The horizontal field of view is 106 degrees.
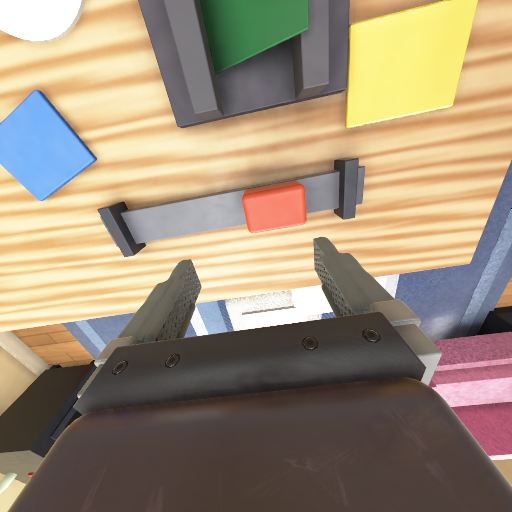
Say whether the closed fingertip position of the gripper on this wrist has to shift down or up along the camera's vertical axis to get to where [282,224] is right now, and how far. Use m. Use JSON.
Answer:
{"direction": "up", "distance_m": 0.053}

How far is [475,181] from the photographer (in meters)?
0.330

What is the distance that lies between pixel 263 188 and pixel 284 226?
64 millimetres

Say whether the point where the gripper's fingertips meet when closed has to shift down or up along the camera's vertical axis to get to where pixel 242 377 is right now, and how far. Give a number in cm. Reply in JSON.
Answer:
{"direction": "down", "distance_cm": 2.7}

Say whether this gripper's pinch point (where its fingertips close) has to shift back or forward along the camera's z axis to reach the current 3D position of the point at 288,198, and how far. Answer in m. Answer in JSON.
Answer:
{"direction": "forward", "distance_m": 0.111}

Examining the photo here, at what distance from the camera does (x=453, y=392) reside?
127.2cm

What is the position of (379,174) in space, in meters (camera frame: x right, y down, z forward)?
(0.210, -0.138, 0.324)

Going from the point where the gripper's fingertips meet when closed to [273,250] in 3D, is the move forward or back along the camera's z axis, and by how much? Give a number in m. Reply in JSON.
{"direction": "forward", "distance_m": 0.238}

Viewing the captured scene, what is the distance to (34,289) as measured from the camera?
1.429 feet

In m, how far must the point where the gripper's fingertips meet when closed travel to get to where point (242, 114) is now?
0.250

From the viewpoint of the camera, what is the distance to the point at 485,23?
242mm

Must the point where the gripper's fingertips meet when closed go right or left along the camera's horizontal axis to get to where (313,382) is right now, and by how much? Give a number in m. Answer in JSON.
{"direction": "right", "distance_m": 0.016}

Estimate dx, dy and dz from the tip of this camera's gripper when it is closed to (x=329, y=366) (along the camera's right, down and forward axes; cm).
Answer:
(2.1, 2.3, -10.3)

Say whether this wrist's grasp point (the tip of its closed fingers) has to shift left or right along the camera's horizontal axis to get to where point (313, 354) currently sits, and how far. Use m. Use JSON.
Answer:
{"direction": "right", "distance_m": 0.018}

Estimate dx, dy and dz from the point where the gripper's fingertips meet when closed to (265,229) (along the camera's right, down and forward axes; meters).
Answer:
(0.016, -0.046, 0.133)

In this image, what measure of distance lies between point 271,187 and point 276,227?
5.8cm

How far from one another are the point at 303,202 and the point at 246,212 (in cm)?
8.2

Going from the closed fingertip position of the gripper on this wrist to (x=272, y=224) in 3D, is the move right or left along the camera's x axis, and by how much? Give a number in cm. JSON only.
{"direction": "right", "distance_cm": 2.6}

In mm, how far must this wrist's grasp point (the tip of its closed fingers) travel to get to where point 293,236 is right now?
240

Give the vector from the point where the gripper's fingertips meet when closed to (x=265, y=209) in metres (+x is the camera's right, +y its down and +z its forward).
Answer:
(0.015, -0.072, 0.118)
